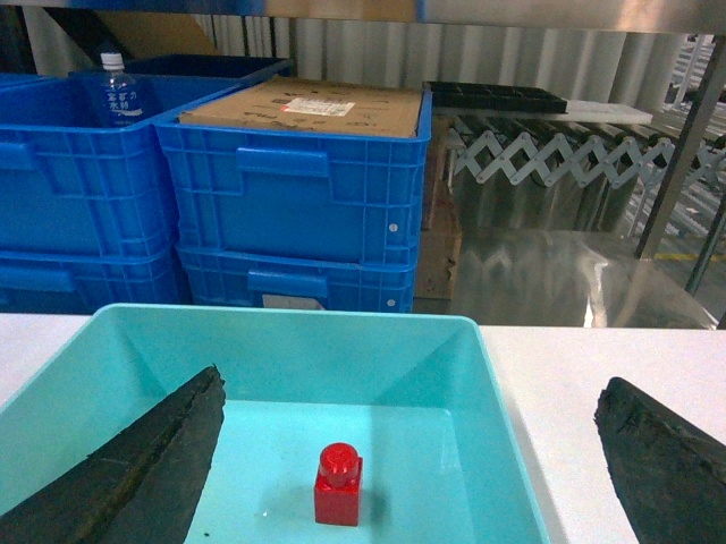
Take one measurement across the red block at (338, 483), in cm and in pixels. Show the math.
Actual size ≈ 3.0 cm
Edges: (316, 482), (360, 485)
Apparent size = √((360 − 316)² + (485 − 482)²) = 44 px
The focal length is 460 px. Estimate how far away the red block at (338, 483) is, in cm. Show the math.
Distance from the camera = focal length × actual size ÷ apparent size = 460 × 3.0 ÷ 44 = 31.4 cm
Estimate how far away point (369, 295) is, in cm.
59.0
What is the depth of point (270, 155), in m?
0.504
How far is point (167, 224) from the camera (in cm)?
58.5
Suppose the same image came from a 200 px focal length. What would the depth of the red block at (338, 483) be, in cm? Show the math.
Distance from the camera = focal length × actual size ÷ apparent size = 200 × 3.0 ÷ 44 = 13.6 cm
